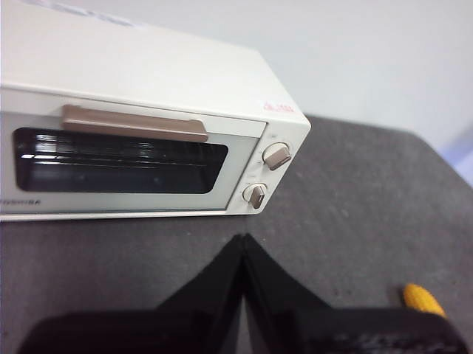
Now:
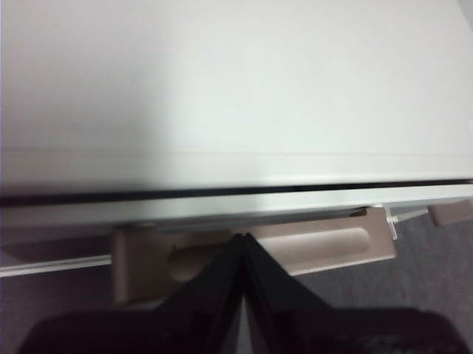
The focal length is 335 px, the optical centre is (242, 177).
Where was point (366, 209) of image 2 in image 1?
[189, 128]
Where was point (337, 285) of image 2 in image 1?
hidden
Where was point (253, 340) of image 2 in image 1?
on the gripper
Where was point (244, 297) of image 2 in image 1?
on the gripper
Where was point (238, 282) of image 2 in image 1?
on the gripper
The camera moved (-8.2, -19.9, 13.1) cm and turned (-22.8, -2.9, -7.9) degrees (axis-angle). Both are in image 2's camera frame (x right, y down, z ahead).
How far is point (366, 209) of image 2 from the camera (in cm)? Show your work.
Same point in image 1: (189, 128)
Lens distortion: small
Corrected for the turn = (189, 128) rotated by (22.8, 2.9, 7.9) degrees = (218, -31)
Disparity in y = -31 − 209 = -240 px
Pixels from centre = -31 − 177 = -208 px
Depth = (focal length × move down − pixels from centre × move ahead) / disparity = (335 × (-19.9) − (-208) × 13.1) / (-240) = (-6666.5 − (-2724.8)) / (-240) = -3941.7 / (-240) = 16.4 cm
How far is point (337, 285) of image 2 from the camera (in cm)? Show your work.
Same point in image 1: hidden, so can't triangulate
Depth ≈ 36.4 cm
